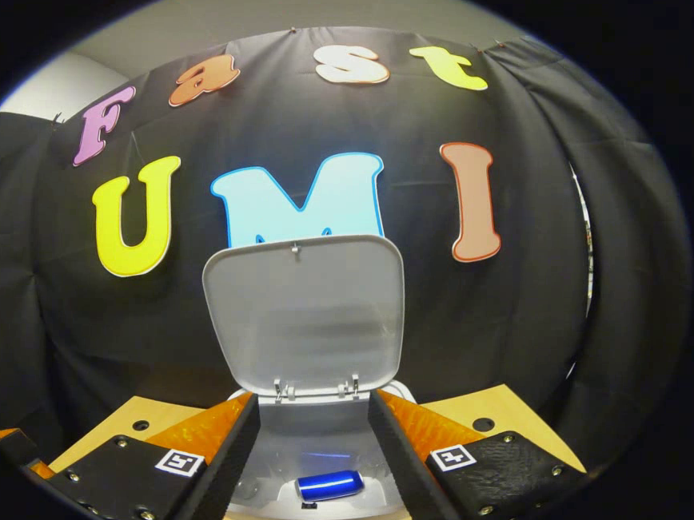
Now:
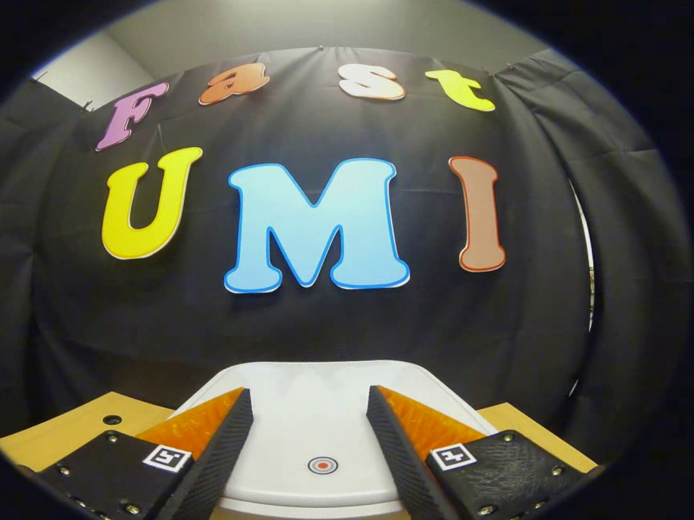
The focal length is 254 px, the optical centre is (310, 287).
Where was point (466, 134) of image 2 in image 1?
[457, 117]
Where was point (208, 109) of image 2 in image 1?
[180, 111]
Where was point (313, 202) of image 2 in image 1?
[299, 205]
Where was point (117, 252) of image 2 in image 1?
[116, 271]
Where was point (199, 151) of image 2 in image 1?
[177, 160]
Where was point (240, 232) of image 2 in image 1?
[230, 242]
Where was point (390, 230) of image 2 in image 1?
[380, 228]
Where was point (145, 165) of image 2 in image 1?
[126, 179]
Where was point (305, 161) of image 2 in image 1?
[287, 161]
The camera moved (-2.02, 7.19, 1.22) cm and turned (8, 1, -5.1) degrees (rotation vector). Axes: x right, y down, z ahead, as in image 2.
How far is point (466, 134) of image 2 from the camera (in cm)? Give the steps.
Match in image 1: (457, 117)
Lens distortion: too large to triangulate
Depth by eye ≈ 43.4 cm
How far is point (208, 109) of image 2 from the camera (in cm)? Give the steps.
Match in image 1: (180, 111)
Lens distortion: too large to triangulate
Depth by eye ≈ 47.8 cm
